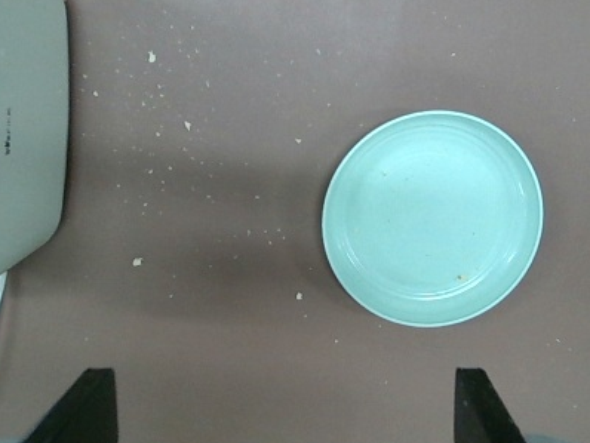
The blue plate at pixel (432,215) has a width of 198 mm.
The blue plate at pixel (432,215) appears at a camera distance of 527 mm.
